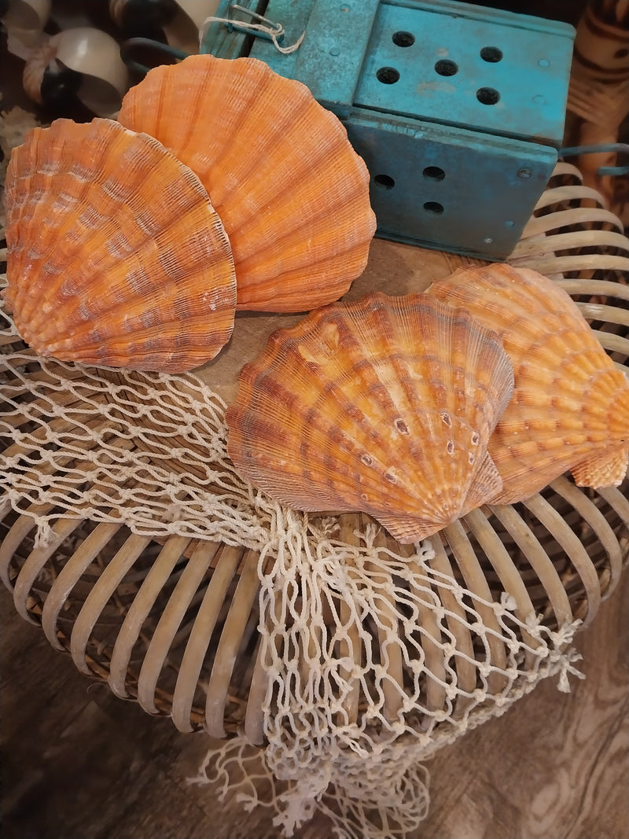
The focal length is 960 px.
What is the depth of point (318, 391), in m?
0.435
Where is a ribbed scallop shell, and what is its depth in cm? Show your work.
Pixel: (376, 413)
Edge pixels: (229, 426), (506, 401)
Span in the image = √((506 − 229)² + (426 − 401)²) = 278 px
Real span ≈ 12.5 cm
Depth = focal length × real span ÷ span in the image = 960 × 12.5 ÷ 278 = 43.2 cm
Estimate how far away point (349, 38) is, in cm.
44.0
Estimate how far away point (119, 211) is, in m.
0.409
